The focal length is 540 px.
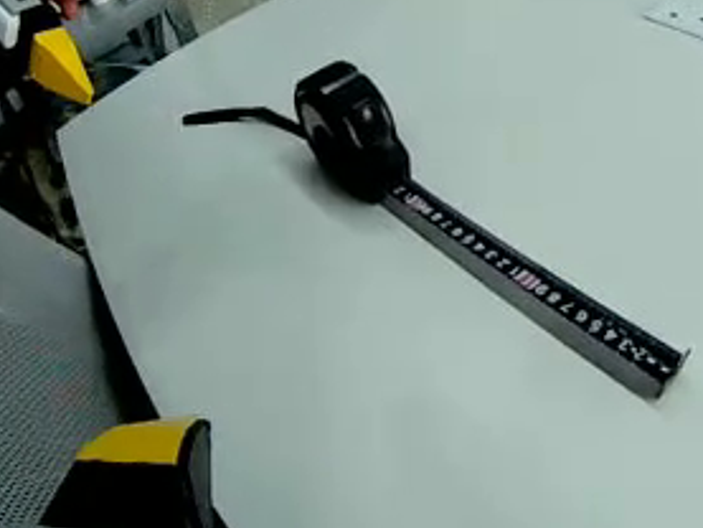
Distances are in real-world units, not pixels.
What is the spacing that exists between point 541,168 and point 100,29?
1.007 metres

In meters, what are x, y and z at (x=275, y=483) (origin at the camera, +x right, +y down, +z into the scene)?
(-0.046, 0.119, 0.277)

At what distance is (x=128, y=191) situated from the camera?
0.477m

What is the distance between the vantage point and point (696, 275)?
0.279 meters

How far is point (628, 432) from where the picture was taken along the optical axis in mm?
240

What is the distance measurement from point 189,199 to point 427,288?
0.749ft

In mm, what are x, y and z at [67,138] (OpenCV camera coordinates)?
(-358, -134, 588)

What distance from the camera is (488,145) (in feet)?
1.294

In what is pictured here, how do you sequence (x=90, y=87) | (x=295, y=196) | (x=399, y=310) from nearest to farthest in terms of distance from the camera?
(x=90, y=87)
(x=399, y=310)
(x=295, y=196)

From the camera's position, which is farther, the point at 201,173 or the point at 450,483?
the point at 201,173

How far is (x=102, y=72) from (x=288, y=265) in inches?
53.55

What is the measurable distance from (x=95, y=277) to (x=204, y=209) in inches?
4.68

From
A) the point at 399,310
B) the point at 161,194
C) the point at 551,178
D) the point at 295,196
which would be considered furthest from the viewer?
the point at 161,194

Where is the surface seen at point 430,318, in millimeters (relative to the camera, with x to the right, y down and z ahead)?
(46, 33, 317)

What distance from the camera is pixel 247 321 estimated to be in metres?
0.350

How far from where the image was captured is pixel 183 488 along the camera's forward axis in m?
0.090

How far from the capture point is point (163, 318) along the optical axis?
36.9 cm

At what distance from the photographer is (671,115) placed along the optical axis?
36.6 cm

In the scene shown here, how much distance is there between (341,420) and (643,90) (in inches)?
14.10

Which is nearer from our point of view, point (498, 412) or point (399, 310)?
point (498, 412)

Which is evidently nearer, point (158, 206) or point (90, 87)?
point (90, 87)

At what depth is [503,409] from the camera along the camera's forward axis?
269mm

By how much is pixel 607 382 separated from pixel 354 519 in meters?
0.151
